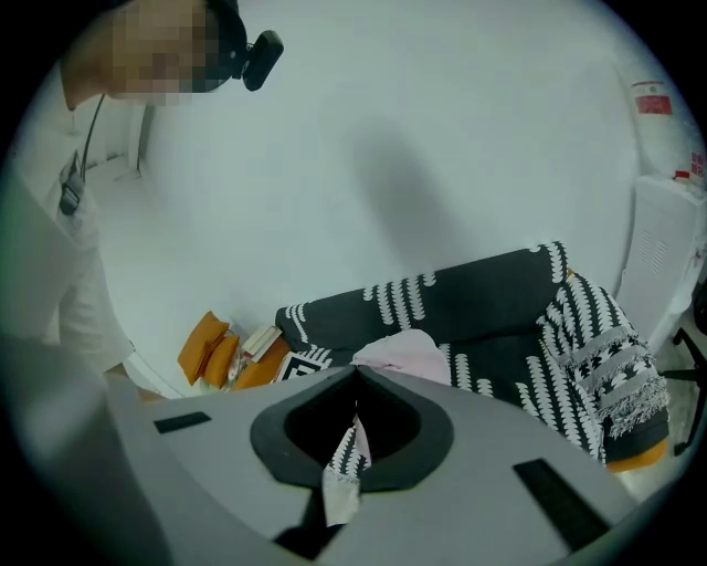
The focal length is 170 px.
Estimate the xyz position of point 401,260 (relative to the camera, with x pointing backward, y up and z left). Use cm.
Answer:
(-61.4, 8.4, -17.3)

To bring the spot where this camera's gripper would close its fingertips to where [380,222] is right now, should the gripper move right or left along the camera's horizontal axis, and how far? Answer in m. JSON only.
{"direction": "right", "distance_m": 0.094}

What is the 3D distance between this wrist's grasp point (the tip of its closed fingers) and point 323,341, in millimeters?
909

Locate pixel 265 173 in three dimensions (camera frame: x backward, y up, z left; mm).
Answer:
(-585, 466, 382)

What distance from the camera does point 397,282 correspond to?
26.14 inches

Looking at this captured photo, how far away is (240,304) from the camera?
1231 millimetres

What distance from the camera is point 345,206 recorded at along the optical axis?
1.873 feet

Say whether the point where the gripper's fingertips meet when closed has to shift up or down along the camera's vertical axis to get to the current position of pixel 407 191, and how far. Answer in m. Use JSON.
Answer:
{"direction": "up", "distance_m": 0.341}

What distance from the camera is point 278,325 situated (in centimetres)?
108.2

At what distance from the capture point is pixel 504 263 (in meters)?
0.449

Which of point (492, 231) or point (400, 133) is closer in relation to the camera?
point (400, 133)

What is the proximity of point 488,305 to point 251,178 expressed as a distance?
3.612 feet

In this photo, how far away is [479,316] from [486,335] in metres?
0.087

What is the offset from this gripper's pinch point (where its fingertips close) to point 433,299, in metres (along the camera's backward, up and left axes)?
(-0.475, -0.007, -0.294)

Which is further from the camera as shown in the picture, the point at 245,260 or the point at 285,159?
the point at 245,260

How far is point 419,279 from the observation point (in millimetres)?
611

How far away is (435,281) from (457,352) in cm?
29.3

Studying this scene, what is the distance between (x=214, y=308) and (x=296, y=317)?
1158 millimetres

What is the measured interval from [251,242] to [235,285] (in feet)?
1.662

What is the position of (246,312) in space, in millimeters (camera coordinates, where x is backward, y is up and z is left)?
(-1252, -249, 914)

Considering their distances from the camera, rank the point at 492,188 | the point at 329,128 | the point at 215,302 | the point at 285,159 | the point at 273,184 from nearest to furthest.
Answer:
the point at 492,188 → the point at 329,128 → the point at 285,159 → the point at 273,184 → the point at 215,302

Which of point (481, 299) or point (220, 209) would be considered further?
point (220, 209)

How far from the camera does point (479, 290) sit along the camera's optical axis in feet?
1.635

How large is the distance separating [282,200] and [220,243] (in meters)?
0.684

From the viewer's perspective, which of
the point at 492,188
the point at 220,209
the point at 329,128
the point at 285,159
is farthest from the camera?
the point at 220,209

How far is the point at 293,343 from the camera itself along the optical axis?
1.058 meters

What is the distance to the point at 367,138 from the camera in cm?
42.3
